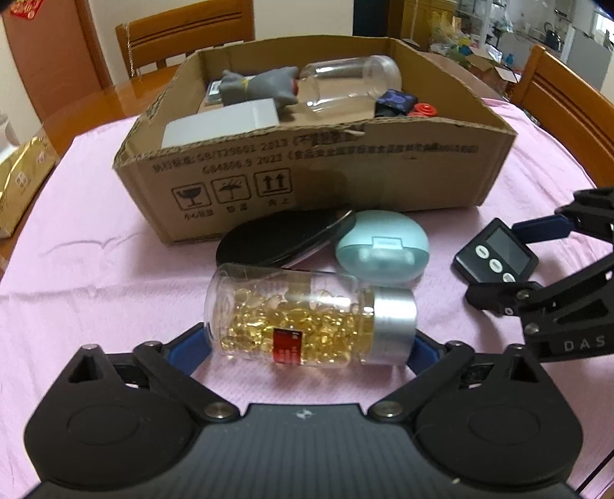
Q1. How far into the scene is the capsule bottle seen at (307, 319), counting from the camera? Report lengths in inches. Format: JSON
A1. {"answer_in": 4}

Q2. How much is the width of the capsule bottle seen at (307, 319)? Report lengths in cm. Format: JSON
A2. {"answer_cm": 4}

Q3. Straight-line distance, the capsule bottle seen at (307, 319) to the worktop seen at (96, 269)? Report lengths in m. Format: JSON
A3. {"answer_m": 0.17}

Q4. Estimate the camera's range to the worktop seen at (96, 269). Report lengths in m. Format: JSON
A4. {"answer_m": 0.18}

